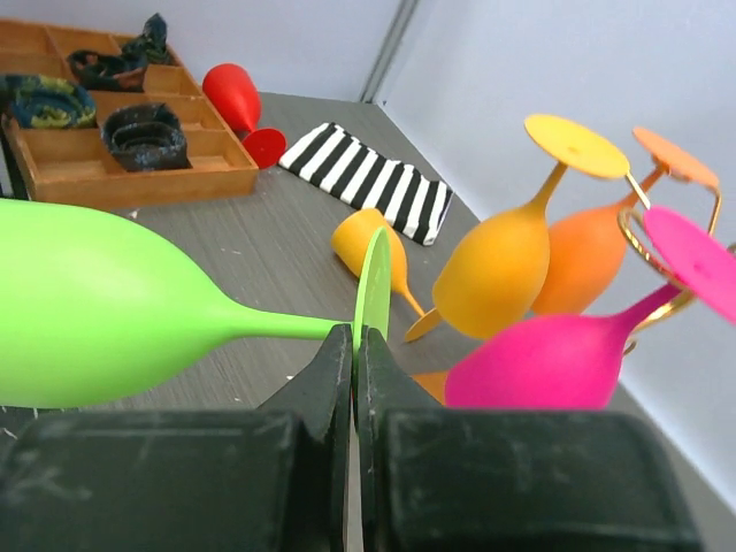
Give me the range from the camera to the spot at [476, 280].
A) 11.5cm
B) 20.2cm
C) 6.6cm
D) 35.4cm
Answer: D
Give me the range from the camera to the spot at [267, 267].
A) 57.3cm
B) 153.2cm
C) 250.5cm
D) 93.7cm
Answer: A
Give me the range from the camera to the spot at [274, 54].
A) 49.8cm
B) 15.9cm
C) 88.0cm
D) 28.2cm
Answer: C
